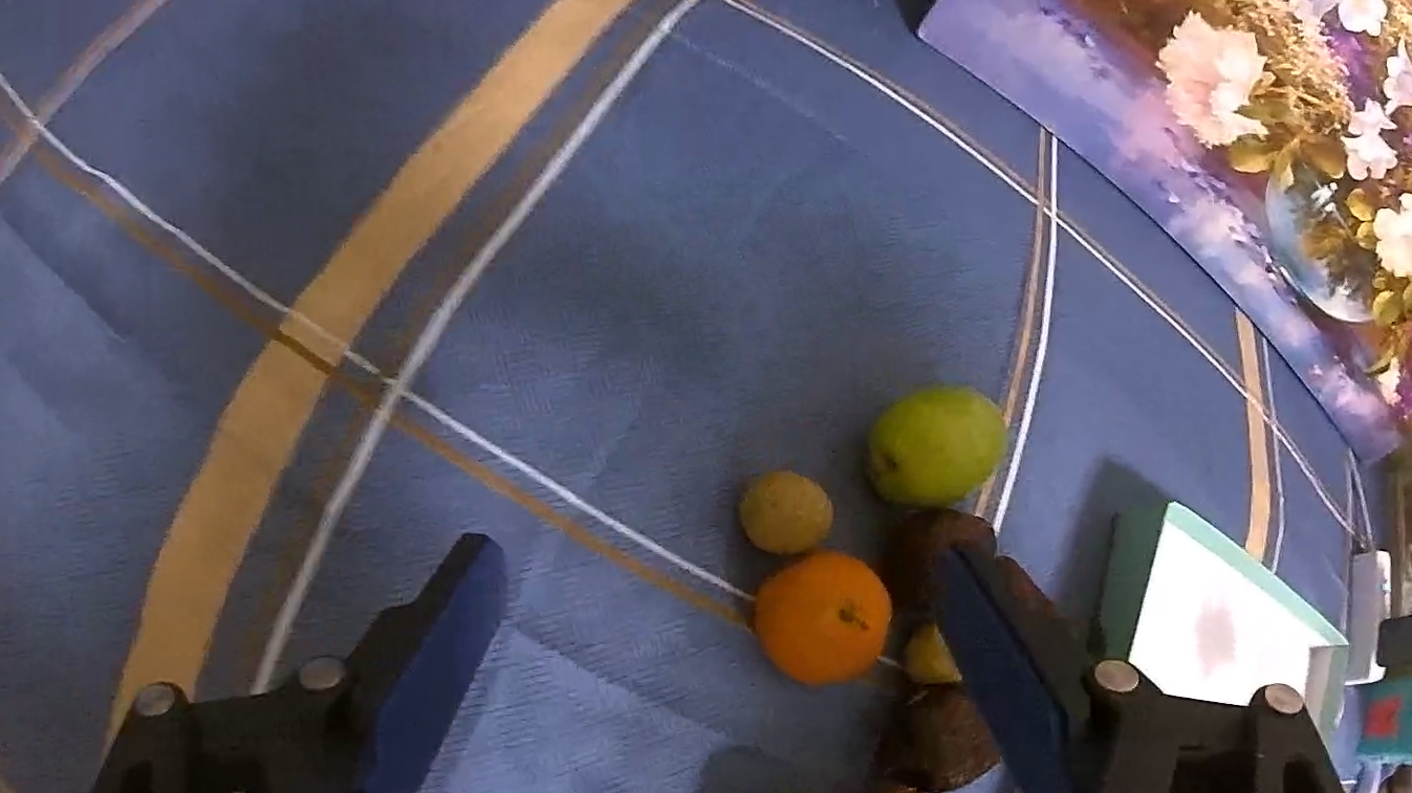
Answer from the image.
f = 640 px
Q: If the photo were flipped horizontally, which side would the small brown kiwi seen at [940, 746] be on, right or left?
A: Left
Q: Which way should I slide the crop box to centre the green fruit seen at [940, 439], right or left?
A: Right
